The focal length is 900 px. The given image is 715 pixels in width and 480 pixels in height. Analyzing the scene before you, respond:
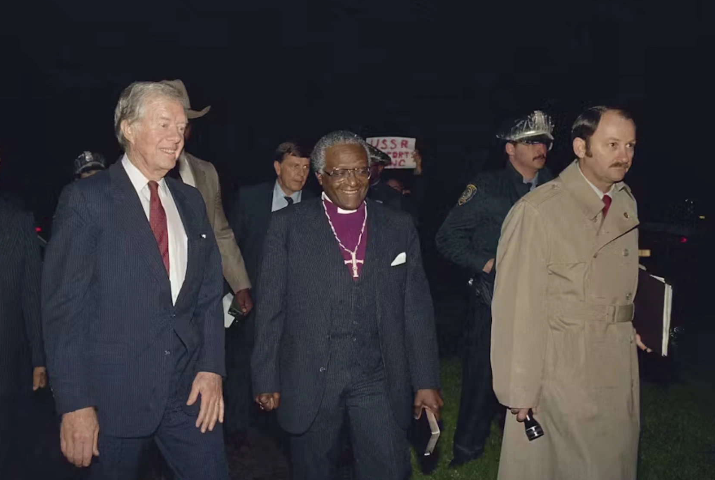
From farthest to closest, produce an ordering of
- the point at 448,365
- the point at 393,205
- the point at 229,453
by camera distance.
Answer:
the point at 448,365 > the point at 393,205 > the point at 229,453

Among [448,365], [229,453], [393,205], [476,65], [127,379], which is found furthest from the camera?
[476,65]

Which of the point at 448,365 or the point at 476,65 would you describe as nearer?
the point at 448,365

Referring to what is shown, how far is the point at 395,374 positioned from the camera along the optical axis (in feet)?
16.0

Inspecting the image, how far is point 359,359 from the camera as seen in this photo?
4.85 m

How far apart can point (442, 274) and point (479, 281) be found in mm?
13802

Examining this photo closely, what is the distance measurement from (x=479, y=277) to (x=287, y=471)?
6.95 ft

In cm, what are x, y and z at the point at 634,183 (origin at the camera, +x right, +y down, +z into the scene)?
(605, -124, 1972)

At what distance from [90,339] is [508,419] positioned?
2.26 m

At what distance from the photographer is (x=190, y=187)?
15.4 feet

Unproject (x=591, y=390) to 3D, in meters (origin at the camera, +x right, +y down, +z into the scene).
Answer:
(1.22, 0.78, 4.69)

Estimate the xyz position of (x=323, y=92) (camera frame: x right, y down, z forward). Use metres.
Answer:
(-0.95, -4.07, 24.78)

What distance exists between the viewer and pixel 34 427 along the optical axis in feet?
26.8

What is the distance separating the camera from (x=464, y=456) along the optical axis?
706 cm

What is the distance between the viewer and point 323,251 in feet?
16.2

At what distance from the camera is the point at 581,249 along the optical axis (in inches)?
187

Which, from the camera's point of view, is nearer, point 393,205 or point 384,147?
point 393,205

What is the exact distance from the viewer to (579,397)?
15.4 feet

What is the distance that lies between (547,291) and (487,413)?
2480 millimetres

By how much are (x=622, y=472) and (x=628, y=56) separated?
51.3 feet

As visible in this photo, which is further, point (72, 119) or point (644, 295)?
point (72, 119)

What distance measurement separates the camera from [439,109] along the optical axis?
24.8 metres

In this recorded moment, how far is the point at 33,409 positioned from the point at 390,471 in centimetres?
450
